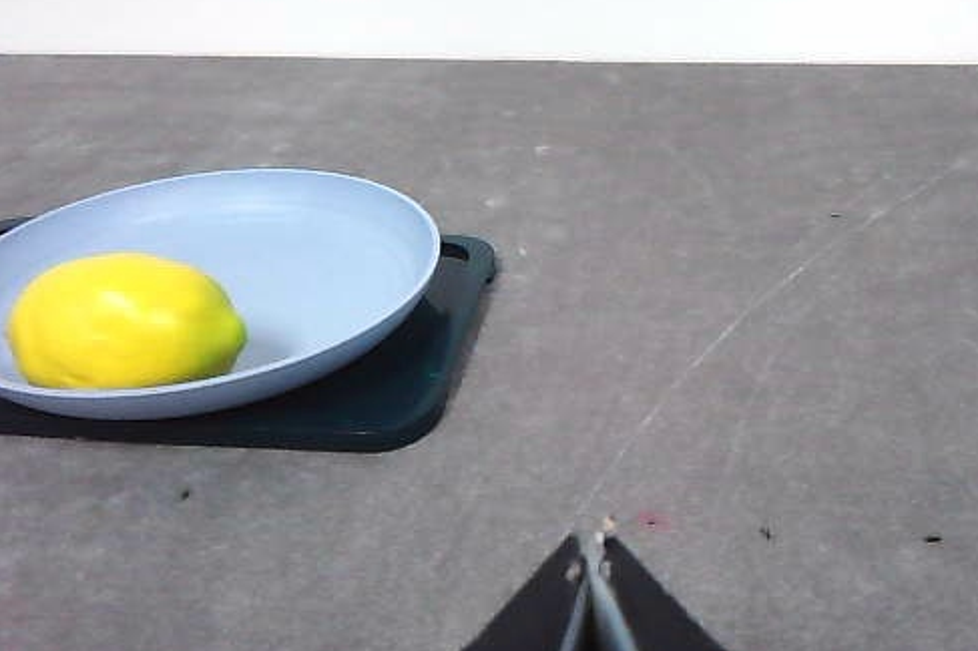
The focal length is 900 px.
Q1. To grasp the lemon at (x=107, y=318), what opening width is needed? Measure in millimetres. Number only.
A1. 48

